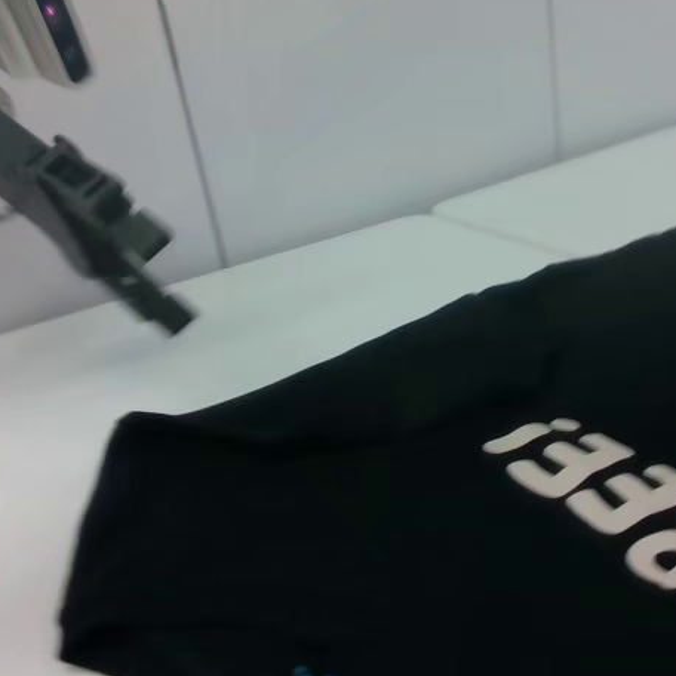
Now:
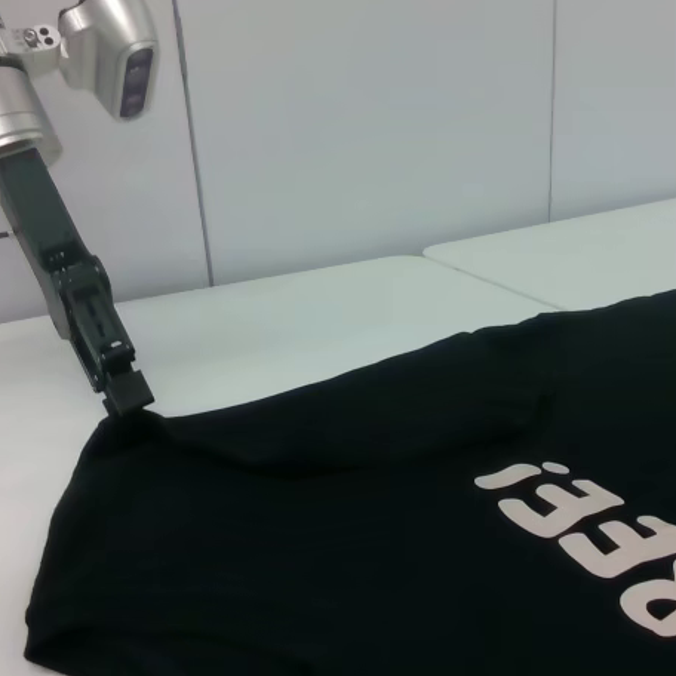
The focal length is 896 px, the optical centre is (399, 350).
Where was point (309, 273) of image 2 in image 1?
[319, 244]
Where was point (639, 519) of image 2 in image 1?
[648, 470]
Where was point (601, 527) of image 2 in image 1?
[609, 481]
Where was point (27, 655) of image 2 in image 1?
[61, 657]
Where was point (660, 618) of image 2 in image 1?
[667, 570]
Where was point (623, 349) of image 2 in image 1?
[633, 293]
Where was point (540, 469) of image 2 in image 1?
[549, 427]
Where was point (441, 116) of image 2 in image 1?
[436, 69]
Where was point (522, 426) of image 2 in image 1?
[531, 384]
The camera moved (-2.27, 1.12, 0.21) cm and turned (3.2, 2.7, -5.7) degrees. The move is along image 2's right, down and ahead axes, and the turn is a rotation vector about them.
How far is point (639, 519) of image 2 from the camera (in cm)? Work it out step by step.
In image 1: (648, 470)
Lens distortion: small
Corrected for the turn = (648, 470) rotated by (-3.2, -2.7, 5.7) degrees = (590, 542)
Disparity in x = 590 - 639 = -49 px
Pixels from centre = 590 - 399 = 191 px
Depth = (focal length * move right - pixels from centre * move ahead) / disparity = (896 * (-2.27) - 191 * 0.21) / (-49) = (-2033.92 - 40.11) / (-49) = -2074.03 / (-49) = 42.3 cm
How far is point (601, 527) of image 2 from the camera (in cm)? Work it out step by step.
In image 1: (609, 481)
Lens distortion: small
Corrected for the turn = (609, 481) rotated by (-3.2, -2.7, 5.7) degrees = (550, 549)
Disparity in x = 550 - 601 = -51 px
Pixels from centre = 550 - 399 = 151 px
Depth = (focal length * move right - pixels from centre * move ahead) / disparity = (896 * (-2.27) - 151 * 0.21) / (-51) = (-2033.92 - 31.71) / (-51) = -2065.63 / (-51) = 40.5 cm
